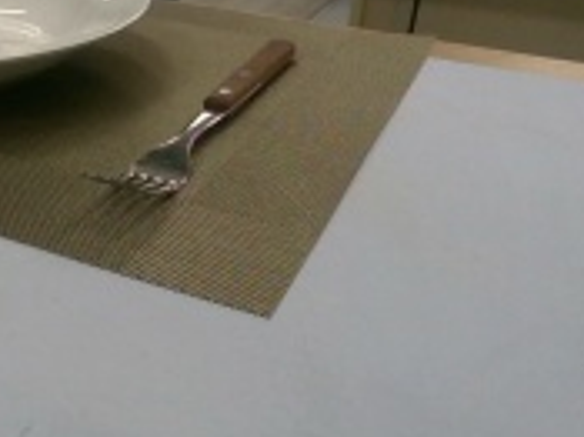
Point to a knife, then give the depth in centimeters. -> I can't tell, because I don't see any knife.
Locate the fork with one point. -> (205, 118)
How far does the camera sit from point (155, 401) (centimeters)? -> It's about 18.6 centimeters away.
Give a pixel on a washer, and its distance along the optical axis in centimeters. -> No washer in view, so I can't say.
